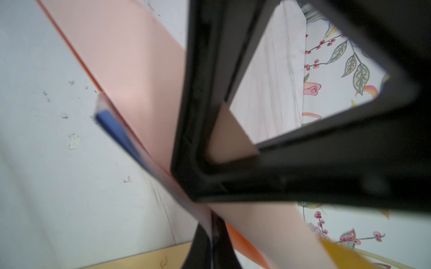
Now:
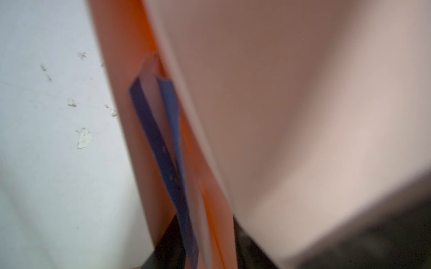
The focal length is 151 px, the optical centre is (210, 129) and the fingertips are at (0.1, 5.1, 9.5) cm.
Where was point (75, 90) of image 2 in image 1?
[66, 106]
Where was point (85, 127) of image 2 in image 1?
[75, 133]
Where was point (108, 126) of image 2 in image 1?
[93, 132]
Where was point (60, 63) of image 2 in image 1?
[56, 89]
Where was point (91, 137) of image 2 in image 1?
[79, 140]
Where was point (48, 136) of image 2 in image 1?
[47, 140]
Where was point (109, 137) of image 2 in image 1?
[94, 140]
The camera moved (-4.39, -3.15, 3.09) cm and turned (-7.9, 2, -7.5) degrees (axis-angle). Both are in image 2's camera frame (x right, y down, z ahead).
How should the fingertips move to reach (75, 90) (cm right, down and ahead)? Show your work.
In image 1: (66, 106)
Lens distortion: small
Without the rotation = (66, 106) rotated by (7.9, -2, 7.5) degrees = (55, 62)
Disparity in y = 62 - 90 = -28 px
Pixels from centre = 62 - 129 = -67 px
Depth = (focal length * move down - pixels from centre * move ahead) / disparity = (151 * (-3.15) - (-67) * 3.09) / (-28) = (-475.65 - (-207.03)) / (-28) = -268.62 / (-28) = 9.6 cm
Right of the camera: about -8.7 cm
Down from the camera: about -2.3 cm
Offset = (right, down, depth) - fingertips = (-8.7, -2.3, 9.6) - (0.1, 5.1, 9.5) = (-8.8, -7.4, 0.1) cm
Between the fingers? no
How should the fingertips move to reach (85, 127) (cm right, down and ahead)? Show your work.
In image 1: (75, 133)
Lens distortion: small
Without the rotation = (75, 133) rotated by (7.9, -2, 7.5) degrees = (65, 93)
Disparity in y = 93 - 127 = -34 px
Pixels from centre = 93 - 129 = -36 px
Depth = (focal length * move down - pixels from centre * move ahead) / disparity = (151 * (-3.15) - (-36) * 3.09) / (-34) = (-475.65 - (-111.24)) / (-34) = -364.41 / (-34) = 10.7 cm
Right of the camera = (x - centre x) * depth / focal length = (85 - 210) * 10.7 / 151 = -8.9 cm
Down from the camera = (y - centre y) * depth / focal length = (127 - 129) * 10.7 / 151 = -0.1 cm
Offset = (right, down, depth) - fingertips = (-8.9, -0.1, 10.7) - (0.1, 5.1, 9.5) = (-9.0, -5.2, 1.2) cm
Between the fingers? no
